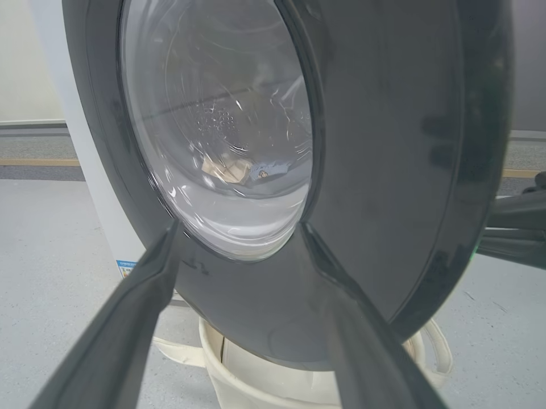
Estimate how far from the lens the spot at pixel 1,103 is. 124.8 centimetres
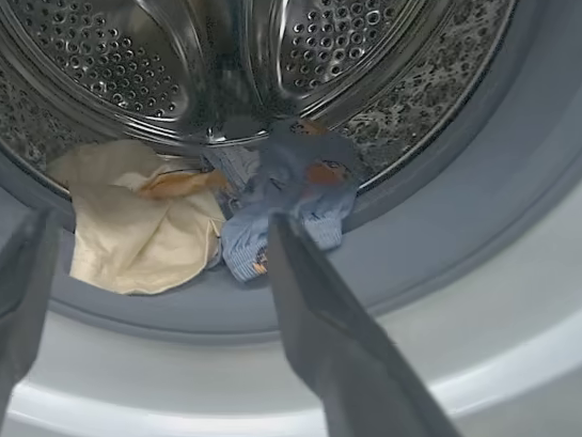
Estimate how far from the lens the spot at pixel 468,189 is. 27.6 centimetres
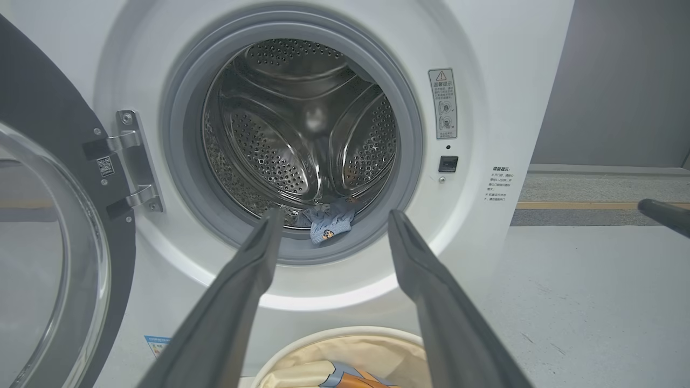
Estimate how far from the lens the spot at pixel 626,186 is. 122.4 centimetres
